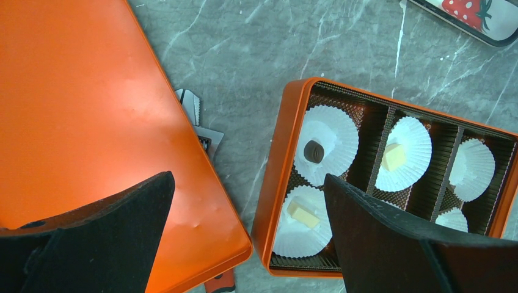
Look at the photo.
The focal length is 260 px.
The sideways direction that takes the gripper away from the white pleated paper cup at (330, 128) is left.
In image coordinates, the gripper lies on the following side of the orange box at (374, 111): left.
